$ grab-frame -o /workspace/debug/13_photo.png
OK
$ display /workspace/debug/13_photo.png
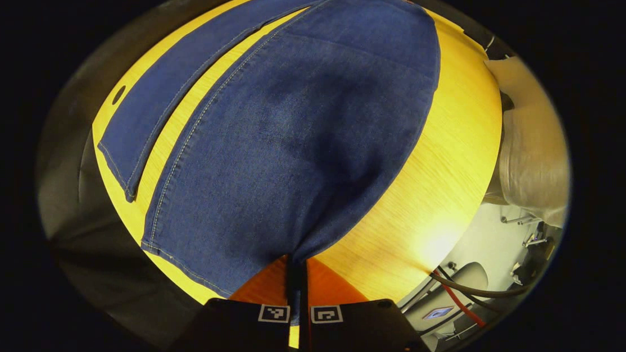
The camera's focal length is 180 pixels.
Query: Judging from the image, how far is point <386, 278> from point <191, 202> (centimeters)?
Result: 16.4cm.
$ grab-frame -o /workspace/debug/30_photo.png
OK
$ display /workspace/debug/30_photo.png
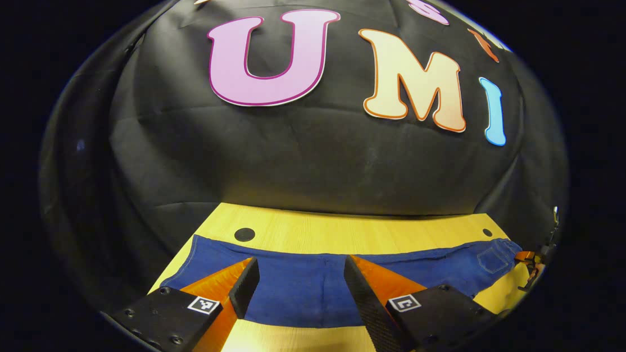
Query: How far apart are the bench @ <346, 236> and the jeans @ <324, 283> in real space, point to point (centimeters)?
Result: 18.3cm.
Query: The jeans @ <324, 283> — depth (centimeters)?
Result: 27.5cm.
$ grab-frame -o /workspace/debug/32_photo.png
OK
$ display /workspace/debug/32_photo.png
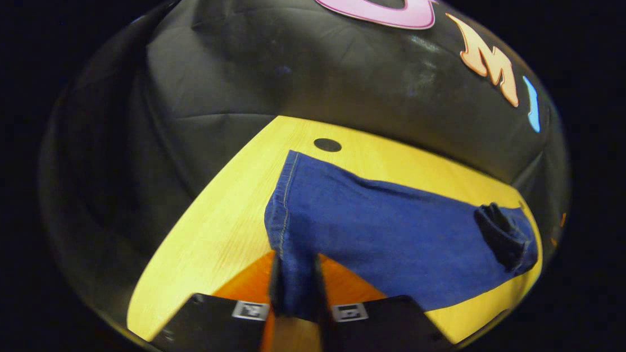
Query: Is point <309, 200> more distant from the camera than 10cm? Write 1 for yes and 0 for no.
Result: 1
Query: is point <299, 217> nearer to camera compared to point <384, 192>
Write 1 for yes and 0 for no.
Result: 1
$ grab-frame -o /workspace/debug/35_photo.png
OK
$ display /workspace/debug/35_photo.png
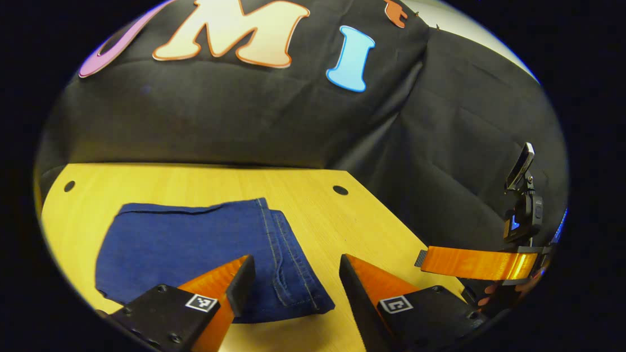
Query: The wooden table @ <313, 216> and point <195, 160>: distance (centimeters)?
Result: 35.4cm.
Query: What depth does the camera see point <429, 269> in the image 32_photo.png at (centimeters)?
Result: 13.5cm.
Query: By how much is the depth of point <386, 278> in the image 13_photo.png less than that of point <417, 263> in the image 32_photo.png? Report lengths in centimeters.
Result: 3.5cm.
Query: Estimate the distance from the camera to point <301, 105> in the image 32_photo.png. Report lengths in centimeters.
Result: 40.8cm.
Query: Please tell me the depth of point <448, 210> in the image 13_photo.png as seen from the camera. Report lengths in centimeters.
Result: 11.0cm.
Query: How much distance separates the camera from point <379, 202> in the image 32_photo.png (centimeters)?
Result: 21.1cm.
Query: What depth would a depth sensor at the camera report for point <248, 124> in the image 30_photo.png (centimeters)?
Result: 38.0cm.
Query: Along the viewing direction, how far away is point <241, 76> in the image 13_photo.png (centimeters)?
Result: 12.2cm.
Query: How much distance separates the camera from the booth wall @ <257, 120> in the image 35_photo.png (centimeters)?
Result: 42.1cm.
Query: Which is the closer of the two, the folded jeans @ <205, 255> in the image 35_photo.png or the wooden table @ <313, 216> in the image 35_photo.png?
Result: The folded jeans.
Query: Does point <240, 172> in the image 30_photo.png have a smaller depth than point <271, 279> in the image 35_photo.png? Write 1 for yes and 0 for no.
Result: 0
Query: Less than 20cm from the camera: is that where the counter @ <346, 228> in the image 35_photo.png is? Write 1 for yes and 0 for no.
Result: 0
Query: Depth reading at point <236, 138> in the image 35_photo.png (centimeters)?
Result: 42.4cm.
